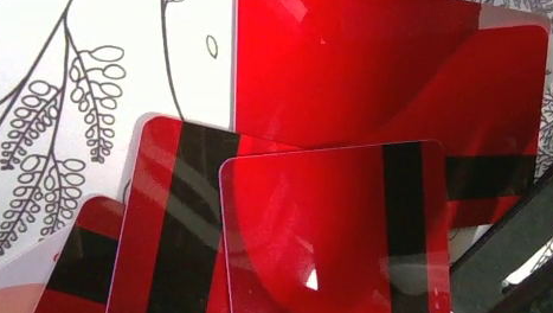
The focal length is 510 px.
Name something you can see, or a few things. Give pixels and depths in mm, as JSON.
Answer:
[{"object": "striped card", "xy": [321, 247], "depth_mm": 103}]

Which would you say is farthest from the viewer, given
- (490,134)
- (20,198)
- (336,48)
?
(490,134)

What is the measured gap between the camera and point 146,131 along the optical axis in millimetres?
90

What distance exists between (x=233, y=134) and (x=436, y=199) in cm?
5.0

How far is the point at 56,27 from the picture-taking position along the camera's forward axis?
0.273 ft

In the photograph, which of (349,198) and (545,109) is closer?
(349,198)

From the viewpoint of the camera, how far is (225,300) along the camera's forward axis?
0.10 metres

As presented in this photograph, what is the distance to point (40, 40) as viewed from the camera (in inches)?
3.25

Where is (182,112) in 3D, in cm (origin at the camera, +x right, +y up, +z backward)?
(-1.6, 0.8, -9.3)

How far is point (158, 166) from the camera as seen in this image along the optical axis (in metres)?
0.09

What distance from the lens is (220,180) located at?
0.313 ft

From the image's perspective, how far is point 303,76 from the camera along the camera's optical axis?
0.335 ft

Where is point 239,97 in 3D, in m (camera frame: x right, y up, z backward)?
(-0.007, 0.011, -0.097)

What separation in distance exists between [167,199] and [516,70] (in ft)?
0.30

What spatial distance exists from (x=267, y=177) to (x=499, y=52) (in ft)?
0.22

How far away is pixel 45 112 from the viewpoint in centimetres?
8.4

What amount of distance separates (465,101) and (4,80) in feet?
0.31

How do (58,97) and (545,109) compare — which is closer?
(58,97)
